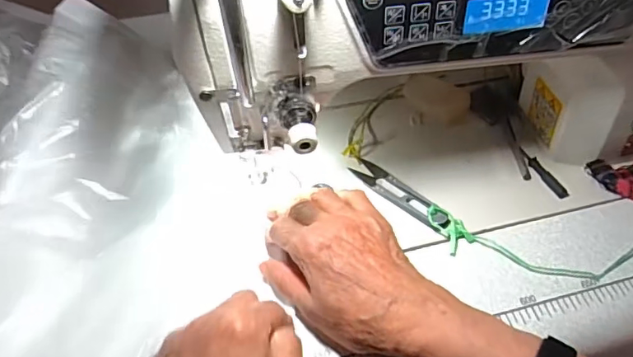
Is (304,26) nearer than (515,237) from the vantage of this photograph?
Yes

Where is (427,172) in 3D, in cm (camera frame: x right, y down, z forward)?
(9.9, -0.5, 45.5)

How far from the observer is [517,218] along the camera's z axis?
40.9 centimetres

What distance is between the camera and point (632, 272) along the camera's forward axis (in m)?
0.37

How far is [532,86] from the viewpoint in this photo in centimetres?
44.7

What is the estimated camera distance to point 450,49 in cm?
31.7

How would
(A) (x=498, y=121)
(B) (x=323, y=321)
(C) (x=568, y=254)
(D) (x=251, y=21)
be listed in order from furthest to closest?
1. (A) (x=498, y=121)
2. (C) (x=568, y=254)
3. (B) (x=323, y=321)
4. (D) (x=251, y=21)

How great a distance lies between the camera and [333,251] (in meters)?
0.35

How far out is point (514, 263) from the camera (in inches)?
15.15

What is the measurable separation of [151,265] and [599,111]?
0.36 meters

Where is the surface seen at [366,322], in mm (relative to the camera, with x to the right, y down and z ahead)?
(32, 88, 332)

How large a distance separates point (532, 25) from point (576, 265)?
0.18 m

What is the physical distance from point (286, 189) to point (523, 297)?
20.6cm

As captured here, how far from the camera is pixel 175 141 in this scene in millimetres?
449

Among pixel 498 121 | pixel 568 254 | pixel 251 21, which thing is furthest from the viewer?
pixel 498 121

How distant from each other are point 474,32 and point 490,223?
0.532 ft

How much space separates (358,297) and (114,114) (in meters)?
0.25

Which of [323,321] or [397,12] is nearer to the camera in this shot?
[397,12]

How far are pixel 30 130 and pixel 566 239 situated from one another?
404 millimetres

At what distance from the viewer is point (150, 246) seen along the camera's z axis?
415 mm

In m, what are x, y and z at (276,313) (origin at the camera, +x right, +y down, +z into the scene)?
(-0.022, 0.080, 0.330)

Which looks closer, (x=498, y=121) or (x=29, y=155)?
(x=29, y=155)

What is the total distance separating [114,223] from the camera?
1.340 ft
